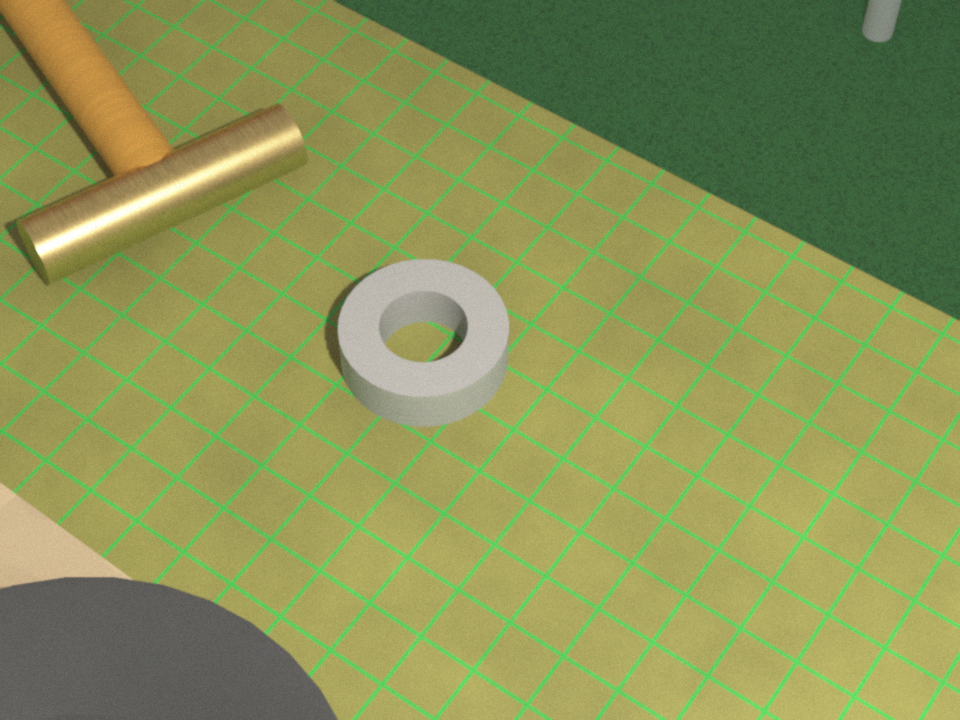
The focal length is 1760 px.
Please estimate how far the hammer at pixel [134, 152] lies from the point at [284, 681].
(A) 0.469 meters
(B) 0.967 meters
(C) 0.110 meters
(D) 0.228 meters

D

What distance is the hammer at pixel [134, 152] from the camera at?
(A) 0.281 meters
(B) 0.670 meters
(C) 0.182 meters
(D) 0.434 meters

B

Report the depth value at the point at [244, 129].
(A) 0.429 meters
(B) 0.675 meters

B

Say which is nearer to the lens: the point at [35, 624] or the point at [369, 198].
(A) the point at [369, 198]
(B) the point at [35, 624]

B

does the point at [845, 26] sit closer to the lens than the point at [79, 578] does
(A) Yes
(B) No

B

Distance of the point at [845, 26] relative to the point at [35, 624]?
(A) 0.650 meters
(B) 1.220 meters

B

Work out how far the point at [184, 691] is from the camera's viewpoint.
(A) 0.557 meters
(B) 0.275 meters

A

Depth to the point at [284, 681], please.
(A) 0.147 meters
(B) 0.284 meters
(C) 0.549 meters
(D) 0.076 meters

C

